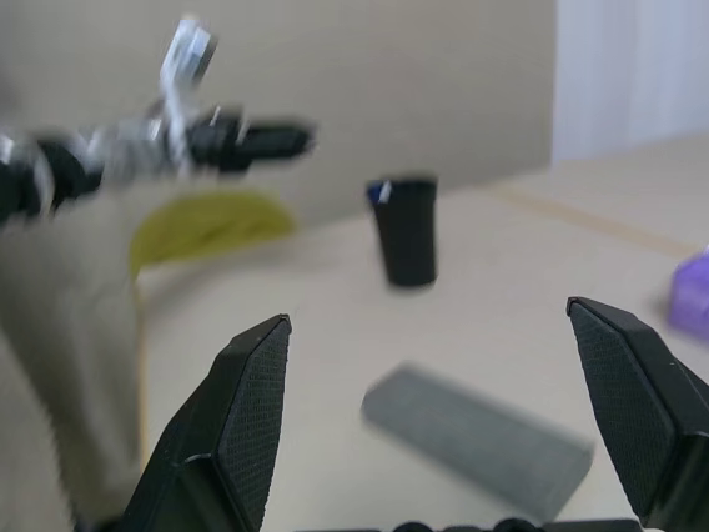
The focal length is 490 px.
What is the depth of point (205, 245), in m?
1.029
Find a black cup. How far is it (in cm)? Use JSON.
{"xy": [403, 200], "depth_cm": 51.2}
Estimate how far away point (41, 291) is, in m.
0.999
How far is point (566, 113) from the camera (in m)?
1.490
